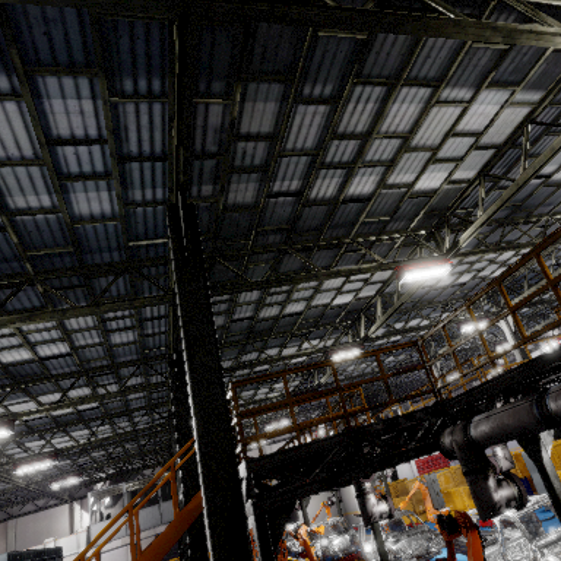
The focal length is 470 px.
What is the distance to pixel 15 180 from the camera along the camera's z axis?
830cm

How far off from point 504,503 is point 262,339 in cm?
1244

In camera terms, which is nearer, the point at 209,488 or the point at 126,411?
the point at 209,488

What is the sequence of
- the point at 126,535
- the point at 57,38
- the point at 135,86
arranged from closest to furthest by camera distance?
1. the point at 57,38
2. the point at 135,86
3. the point at 126,535

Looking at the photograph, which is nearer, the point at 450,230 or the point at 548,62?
the point at 548,62

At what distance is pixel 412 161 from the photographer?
10.2 m

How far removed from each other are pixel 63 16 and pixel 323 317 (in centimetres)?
1514

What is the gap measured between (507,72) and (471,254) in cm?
650

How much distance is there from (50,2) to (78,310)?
7531 mm

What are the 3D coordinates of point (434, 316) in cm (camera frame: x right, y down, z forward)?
(815, 178, 2402)

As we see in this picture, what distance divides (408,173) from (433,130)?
149 cm

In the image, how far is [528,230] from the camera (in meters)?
15.9

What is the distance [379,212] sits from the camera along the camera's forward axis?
39.9 ft

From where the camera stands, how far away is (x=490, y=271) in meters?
19.3

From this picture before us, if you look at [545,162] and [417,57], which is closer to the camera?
[417,57]

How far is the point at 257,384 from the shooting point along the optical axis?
27670 millimetres

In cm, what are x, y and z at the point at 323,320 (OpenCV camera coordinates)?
(191, 155, 1977)

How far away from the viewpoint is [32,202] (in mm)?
8919

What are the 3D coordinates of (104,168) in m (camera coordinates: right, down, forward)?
(-3.00, -2.01, 8.44)

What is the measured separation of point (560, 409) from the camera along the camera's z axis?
19.1 ft

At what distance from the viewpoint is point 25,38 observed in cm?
593

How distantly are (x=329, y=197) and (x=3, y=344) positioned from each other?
32.5 ft

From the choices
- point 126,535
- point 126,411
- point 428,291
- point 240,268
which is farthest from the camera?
point 126,535
